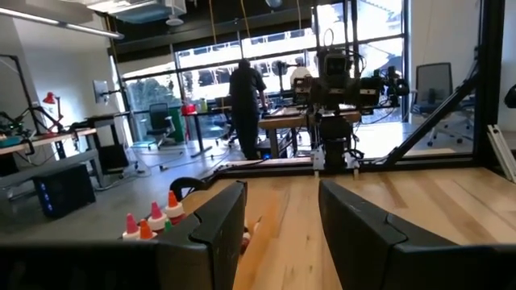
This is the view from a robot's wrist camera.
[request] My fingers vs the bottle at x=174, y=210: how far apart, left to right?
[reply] left by 5.7 inches
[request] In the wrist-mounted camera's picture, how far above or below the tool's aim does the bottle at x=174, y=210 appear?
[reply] down by 7.1 inches
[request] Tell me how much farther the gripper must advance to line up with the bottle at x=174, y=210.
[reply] 10.1 inches
